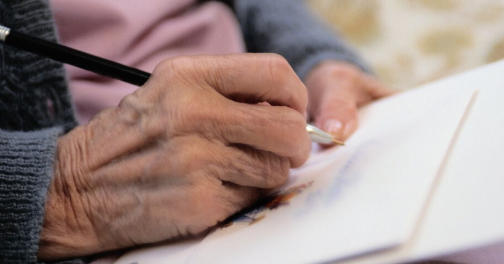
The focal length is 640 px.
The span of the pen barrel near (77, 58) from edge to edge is 0.8 centimeters.
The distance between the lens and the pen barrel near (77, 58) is 32.7 centimeters.
